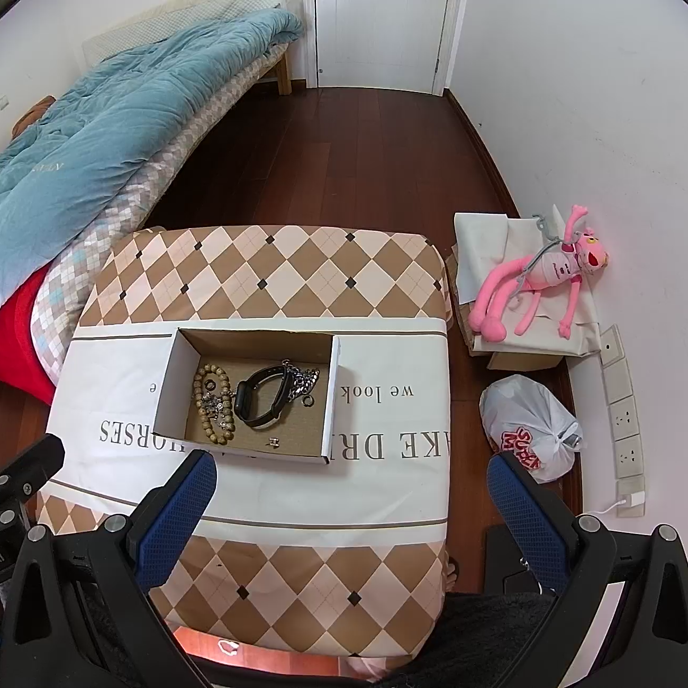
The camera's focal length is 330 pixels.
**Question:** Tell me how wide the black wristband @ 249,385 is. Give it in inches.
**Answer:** Around 2.7 in.

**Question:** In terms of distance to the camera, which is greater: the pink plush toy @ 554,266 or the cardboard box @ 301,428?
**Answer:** The pink plush toy.

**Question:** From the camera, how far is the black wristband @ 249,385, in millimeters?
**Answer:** Around 354 mm.

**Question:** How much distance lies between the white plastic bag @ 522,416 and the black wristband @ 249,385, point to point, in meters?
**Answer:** Around 0.615 m.

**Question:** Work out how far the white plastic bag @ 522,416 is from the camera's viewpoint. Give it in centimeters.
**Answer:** Around 67.8 cm.

